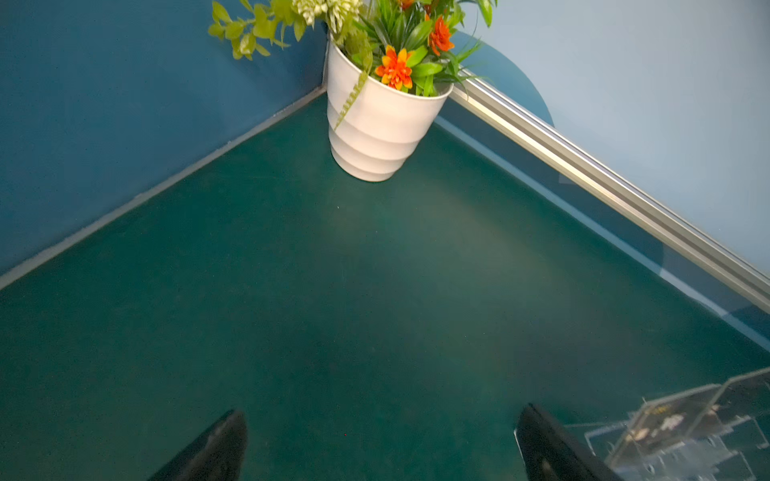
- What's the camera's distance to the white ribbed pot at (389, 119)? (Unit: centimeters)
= 24
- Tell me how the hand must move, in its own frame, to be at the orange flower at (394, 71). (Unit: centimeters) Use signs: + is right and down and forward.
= (1, -11, 20)
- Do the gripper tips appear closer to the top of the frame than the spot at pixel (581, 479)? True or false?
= True.
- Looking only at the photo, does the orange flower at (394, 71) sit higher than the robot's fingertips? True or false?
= True.
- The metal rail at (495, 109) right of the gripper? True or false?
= True.
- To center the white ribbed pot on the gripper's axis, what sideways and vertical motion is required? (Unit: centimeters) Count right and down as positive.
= (1, -8)
